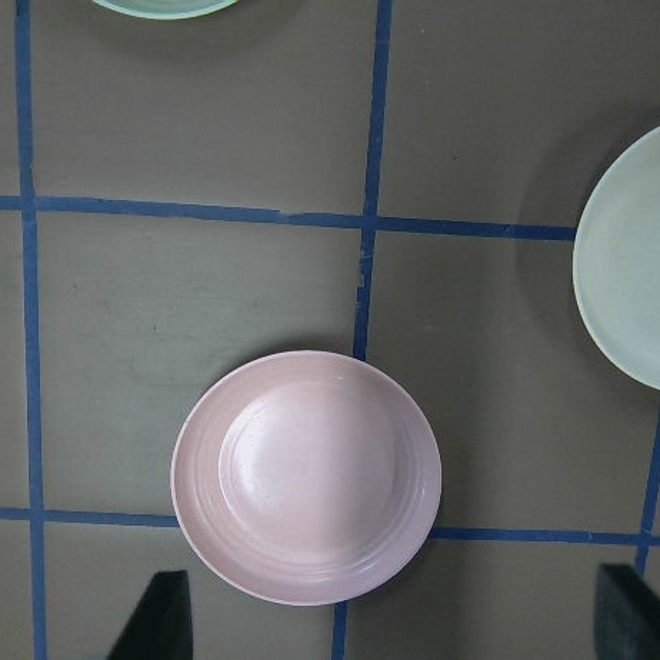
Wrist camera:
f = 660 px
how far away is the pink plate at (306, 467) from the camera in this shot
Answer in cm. 51.8
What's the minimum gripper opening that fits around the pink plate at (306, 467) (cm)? 20.3
